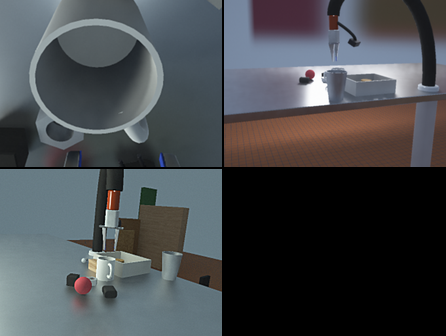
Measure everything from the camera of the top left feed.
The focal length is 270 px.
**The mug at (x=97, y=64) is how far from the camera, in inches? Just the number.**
8.4

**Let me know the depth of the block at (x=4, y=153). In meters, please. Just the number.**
0.223

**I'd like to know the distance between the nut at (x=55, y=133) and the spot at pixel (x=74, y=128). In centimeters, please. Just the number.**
9.7

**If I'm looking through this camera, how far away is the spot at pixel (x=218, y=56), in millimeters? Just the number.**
218

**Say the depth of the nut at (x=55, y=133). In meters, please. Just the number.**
0.241

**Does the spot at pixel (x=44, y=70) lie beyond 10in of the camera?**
No

